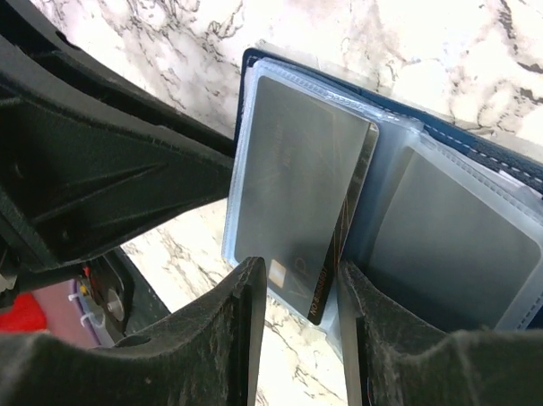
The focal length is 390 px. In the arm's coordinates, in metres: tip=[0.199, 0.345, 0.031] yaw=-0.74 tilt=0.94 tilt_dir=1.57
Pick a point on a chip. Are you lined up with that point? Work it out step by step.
Chip: pixel (296, 178)
Spot straight below the gripper: (305, 264)
Error right in the image ≈ -0.002 m
Error up in the image ≈ 0.033 m
Image right, in the arm's axes = (cos(yaw), sin(yaw)) = (cos(-0.74), sin(-0.74)) = (0.738, -0.674)
Image up, in the arm's axes = (-sin(yaw), cos(yaw)) = (0.674, 0.738)
Move = error right · image right + error up · image up = -0.002 · (0.738, -0.674) + 0.033 · (0.674, 0.738) = (0.021, 0.026) m
New position = tip + move = (0.199, 0.345) + (0.021, 0.026) = (0.220, 0.371) m
Distance to move = √(0.021² + 0.026²) = 0.033 m
Lined up (within 0.02 m)? 0.033 ≥ 0.02, so no
